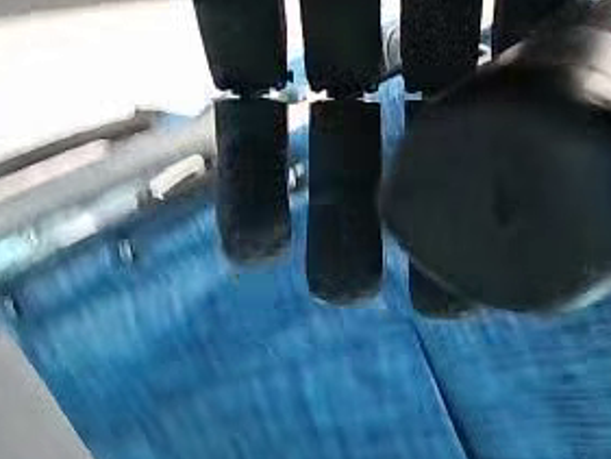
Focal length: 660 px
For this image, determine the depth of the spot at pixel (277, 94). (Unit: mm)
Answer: Depth: 132 mm.
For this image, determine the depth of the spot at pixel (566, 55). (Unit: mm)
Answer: Depth: 62 mm.
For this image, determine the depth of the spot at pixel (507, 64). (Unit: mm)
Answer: Depth: 60 mm.
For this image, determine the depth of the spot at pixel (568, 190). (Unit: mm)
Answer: Depth: 57 mm.
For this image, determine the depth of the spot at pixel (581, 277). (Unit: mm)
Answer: Depth: 61 mm.
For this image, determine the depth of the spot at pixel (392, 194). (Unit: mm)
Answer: Depth: 69 mm.
